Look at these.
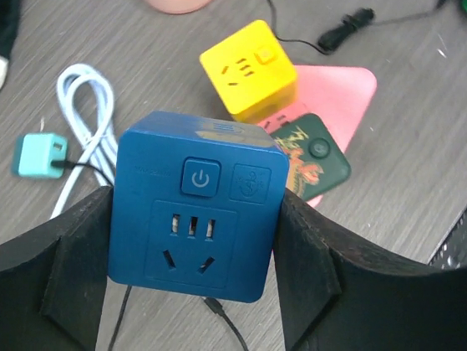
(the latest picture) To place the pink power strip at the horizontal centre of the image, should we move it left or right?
left

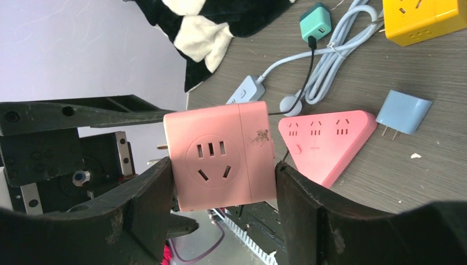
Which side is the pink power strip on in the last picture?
right

